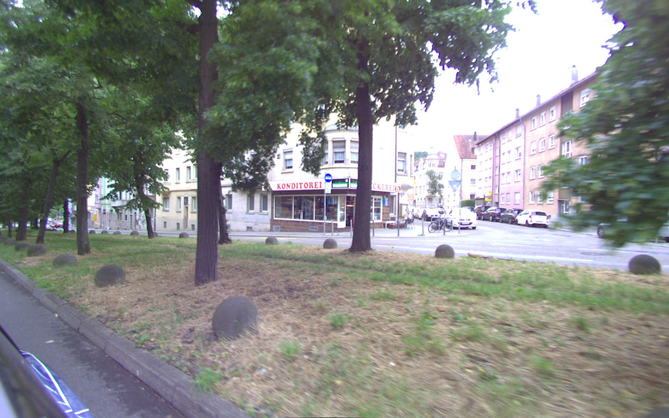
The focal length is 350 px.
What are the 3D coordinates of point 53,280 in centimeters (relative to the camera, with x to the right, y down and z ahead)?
(-555, 143, 699)

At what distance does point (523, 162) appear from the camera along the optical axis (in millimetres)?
41916

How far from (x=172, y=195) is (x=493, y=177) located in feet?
146

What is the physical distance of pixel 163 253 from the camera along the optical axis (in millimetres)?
10945

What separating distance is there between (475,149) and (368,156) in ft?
218

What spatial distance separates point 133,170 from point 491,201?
49.3 m

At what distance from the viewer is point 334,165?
22.9 m

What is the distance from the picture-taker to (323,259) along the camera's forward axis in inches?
340

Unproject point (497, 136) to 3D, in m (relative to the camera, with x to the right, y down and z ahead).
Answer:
(24.00, -9.91, 49.51)

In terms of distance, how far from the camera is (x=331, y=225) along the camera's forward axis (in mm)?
23622

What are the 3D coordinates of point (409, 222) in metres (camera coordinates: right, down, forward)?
(5.87, 1.03, 25.43)

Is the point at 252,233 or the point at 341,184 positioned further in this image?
the point at 252,233

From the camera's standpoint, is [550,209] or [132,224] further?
[132,224]

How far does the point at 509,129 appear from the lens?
46.1 meters

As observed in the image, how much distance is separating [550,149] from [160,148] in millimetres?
36098

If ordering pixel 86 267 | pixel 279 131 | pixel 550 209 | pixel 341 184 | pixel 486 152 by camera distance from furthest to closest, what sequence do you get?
pixel 486 152 > pixel 550 209 > pixel 341 184 > pixel 86 267 > pixel 279 131

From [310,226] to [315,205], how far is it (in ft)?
4.97

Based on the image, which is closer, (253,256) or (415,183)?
(253,256)

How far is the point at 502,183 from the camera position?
48484mm

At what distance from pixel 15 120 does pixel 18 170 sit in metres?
9.85

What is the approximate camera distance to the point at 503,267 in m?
7.15

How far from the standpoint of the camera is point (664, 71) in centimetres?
220

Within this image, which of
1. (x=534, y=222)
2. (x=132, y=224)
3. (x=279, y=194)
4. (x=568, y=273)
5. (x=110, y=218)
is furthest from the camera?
(x=110, y=218)
